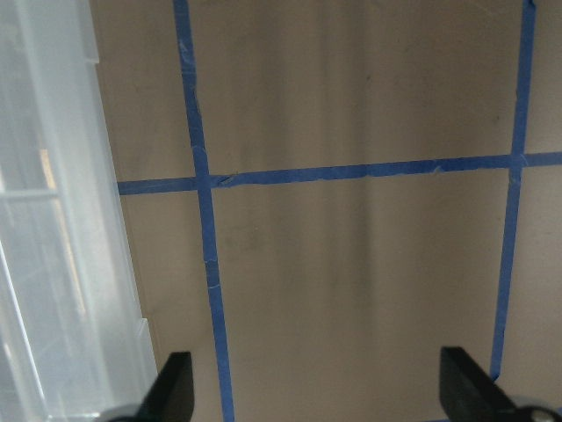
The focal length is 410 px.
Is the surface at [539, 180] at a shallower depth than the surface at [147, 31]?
no

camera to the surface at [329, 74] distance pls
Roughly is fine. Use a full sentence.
The surface at [329, 74] appears at a camera distance of 287 millimetres.

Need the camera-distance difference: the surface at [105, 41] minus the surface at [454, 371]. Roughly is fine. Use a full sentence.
The extra depth of the surface at [105, 41] over the surface at [454, 371] is 140 millimetres.

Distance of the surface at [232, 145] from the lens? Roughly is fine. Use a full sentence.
The distance from the camera to the surface at [232, 145] is 296 millimetres.

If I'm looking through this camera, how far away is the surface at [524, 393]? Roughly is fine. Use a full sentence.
The z-distance from the camera to the surface at [524, 393] is 372 millimetres.

